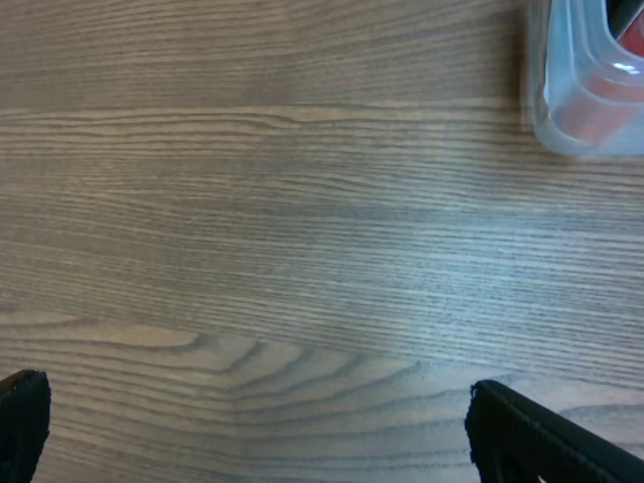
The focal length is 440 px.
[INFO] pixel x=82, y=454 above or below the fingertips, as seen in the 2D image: below
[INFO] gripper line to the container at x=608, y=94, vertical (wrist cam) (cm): 4.8 up
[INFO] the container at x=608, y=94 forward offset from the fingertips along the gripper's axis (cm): 11.7
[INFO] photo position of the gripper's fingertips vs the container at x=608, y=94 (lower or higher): lower
